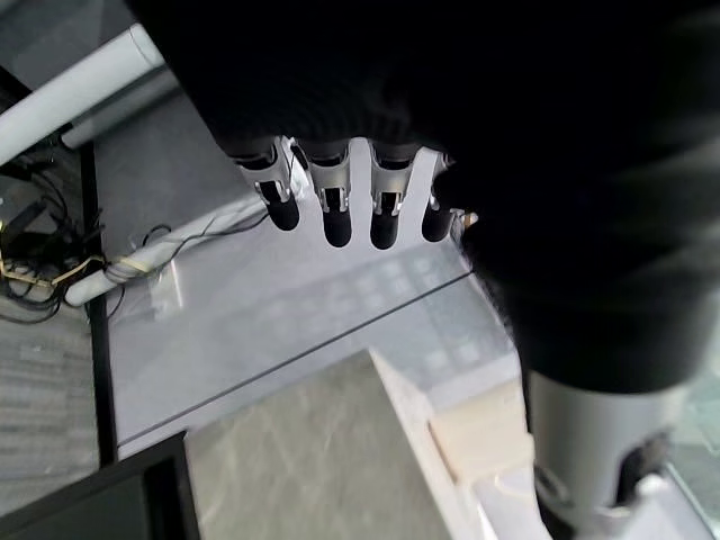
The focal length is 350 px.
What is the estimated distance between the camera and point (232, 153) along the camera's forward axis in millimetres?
94

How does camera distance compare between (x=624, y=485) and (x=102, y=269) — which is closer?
(x=624, y=485)

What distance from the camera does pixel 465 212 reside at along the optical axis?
65mm

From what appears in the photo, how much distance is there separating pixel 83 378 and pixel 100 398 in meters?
0.078

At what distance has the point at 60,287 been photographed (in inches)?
33.68

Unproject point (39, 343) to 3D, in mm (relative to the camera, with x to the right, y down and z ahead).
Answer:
(-729, 112, 772)

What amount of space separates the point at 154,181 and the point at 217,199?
0.308m

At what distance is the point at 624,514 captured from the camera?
7.7cm

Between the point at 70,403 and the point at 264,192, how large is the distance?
0.939 metres

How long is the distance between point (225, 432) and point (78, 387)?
797 millimetres

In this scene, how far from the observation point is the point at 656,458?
65mm

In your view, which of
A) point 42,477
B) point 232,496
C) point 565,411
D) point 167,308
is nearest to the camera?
point 565,411

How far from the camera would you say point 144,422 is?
0.760 meters

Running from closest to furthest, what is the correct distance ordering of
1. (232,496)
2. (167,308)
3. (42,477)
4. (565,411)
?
(565,411)
(232,496)
(42,477)
(167,308)

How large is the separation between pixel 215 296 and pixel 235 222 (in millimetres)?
208

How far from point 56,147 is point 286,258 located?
0.815m

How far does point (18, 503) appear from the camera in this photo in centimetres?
60.6

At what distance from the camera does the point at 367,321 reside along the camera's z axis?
0.759 m

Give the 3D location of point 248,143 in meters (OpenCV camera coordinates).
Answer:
(-0.028, -0.035, 0.082)

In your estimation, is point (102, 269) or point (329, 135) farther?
point (102, 269)

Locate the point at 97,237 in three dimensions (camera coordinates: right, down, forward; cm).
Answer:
(-73.4, -14.9, 94.5)

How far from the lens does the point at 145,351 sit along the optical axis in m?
0.824
